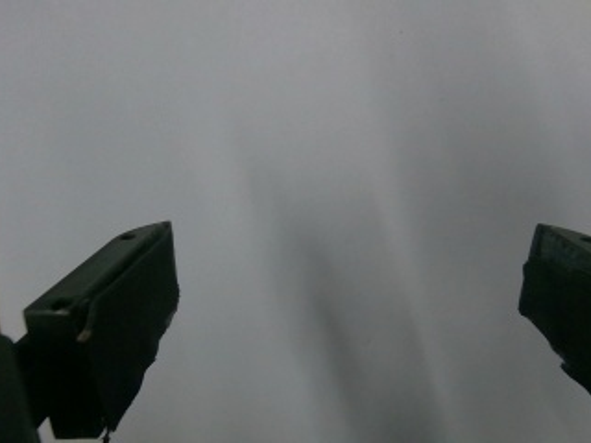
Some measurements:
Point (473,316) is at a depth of 15.1cm.
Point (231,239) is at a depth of 16.5cm.
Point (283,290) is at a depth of 16.1cm.
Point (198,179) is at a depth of 16.8cm.
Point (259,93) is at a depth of 16.6cm.
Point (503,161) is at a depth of 15.3cm.
